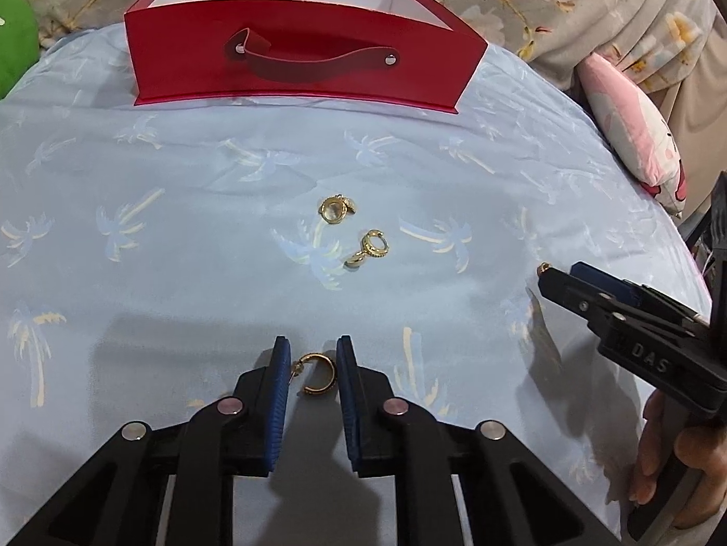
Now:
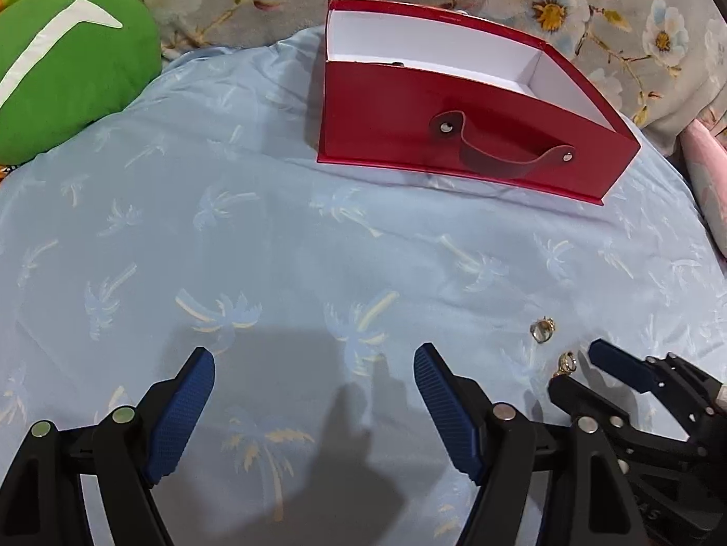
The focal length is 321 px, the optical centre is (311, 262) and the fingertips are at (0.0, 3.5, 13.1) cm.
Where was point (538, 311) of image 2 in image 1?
[331, 193]
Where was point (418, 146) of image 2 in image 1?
[222, 73]
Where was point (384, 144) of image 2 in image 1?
[188, 78]
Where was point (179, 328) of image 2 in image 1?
out of view
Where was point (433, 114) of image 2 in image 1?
[227, 39]
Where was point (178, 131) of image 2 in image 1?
[34, 104]
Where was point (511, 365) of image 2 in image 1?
[285, 244]
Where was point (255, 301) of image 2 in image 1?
[51, 216]
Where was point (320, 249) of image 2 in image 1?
[109, 167]
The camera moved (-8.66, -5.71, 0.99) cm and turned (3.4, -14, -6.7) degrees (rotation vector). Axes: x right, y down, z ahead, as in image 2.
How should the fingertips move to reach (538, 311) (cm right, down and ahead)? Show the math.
In image 1: (331, 193)
Lens distortion: too large to triangulate
Depth ≈ 17.0 cm
Right of the camera ≈ 14.8 cm
Down from the camera ≈ 3.2 cm
Offset = (right, down, depth) - fingertips = (14.8, 3.2, 17.0) - (0.0, 3.5, 13.1) = (14.8, -0.3, 3.9) cm
Between the fingers? no
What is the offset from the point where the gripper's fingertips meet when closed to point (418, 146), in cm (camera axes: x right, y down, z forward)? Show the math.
In image 1: (222, 73)
Lens distortion: too large to triangulate
Depth ≈ 23.8 cm
Right of the camera ≈ 8.7 cm
Down from the camera ≈ -9.4 cm
Offset = (right, down, depth) - fingertips = (8.7, -9.4, 23.8) - (0.0, 3.5, 13.1) = (8.7, -12.9, 10.7) cm
Between the fingers? no
